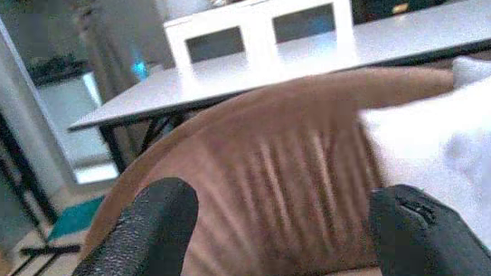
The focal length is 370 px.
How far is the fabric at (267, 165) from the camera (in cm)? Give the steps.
Physical span ≈ 40.3 cm
Opposite edges: (227, 101), (333, 271)
Span in pixels = √((333 - 227)² + (271 - 101)²) = 200 px
Depth = focal length × physical span / span in pixels = 370 × 40.3 / 200 = 74.6 cm
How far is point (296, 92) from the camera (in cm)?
73.9
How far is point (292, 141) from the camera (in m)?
0.70
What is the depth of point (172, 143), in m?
0.70
